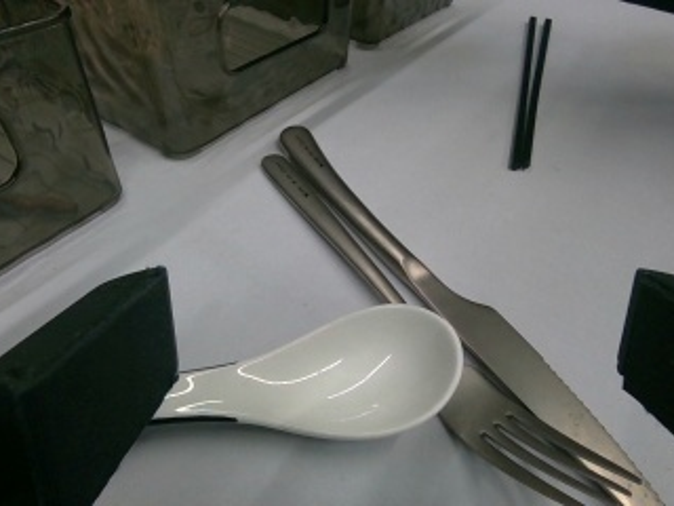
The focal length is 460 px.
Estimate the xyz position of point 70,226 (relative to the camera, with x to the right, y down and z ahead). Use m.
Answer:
(-0.107, -0.011, 0.188)

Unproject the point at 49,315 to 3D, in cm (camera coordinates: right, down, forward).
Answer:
(-10.0, 2.2, 16.3)

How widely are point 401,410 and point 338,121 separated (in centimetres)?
17.8

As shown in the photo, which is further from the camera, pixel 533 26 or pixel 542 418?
pixel 533 26

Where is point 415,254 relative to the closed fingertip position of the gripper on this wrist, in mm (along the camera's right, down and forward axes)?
(20, -7, 83)

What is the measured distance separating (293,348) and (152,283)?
7.9 cm

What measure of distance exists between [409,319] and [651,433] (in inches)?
3.56

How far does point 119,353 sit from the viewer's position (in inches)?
2.66

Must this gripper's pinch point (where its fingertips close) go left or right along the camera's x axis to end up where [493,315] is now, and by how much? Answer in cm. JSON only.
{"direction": "right", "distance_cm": 4.5}

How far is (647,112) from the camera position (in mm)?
302

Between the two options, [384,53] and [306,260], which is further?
[384,53]

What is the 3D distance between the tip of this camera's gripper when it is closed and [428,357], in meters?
0.039

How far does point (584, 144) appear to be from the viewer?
26.8 centimetres

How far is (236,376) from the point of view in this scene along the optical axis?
140 mm

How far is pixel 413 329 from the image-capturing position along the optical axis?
0.147m

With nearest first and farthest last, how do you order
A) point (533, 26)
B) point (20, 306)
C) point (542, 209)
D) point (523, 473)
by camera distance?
point (523, 473), point (20, 306), point (542, 209), point (533, 26)

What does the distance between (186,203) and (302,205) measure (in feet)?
0.169

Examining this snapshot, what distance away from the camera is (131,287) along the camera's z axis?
0.073 metres

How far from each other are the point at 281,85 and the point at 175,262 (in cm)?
12.9

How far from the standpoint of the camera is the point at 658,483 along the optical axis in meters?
0.137

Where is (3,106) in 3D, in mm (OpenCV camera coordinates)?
(-104, -46, 146)

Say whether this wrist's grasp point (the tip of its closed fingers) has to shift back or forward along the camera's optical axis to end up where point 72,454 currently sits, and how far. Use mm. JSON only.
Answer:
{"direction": "back", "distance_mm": 54}

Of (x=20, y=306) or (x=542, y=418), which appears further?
(x=20, y=306)

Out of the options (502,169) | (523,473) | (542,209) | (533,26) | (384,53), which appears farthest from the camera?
(533,26)

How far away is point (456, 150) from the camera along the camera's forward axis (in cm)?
25.1

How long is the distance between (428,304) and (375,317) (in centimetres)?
3.1

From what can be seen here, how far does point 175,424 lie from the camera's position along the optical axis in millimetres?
139
